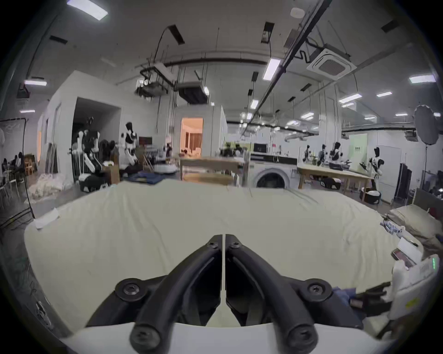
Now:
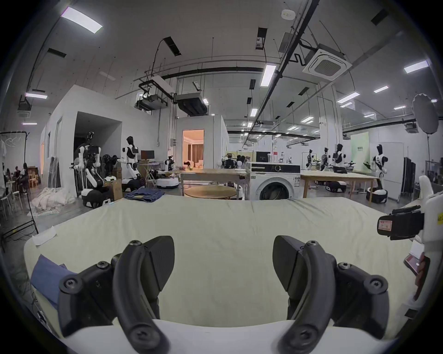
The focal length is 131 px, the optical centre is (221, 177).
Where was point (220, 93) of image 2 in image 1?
[221, 83]
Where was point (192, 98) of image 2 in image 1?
[193, 87]
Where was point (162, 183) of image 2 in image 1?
[159, 169]
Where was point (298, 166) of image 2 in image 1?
[295, 159]
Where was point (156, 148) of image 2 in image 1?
[154, 135]
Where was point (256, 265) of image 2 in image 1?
[257, 241]
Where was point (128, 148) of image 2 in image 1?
[127, 133]
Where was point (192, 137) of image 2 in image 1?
[191, 125]
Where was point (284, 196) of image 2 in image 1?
[280, 186]
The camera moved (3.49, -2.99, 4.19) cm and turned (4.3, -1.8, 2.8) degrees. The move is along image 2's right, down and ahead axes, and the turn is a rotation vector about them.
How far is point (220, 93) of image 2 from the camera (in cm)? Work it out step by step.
In image 1: (221, 83)
Lens distortion: too large to triangulate
Depth ≈ 709.2 cm
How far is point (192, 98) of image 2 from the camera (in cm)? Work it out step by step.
In image 1: (193, 87)
Lens distortion: too large to triangulate
Depth ≈ 455.5 cm
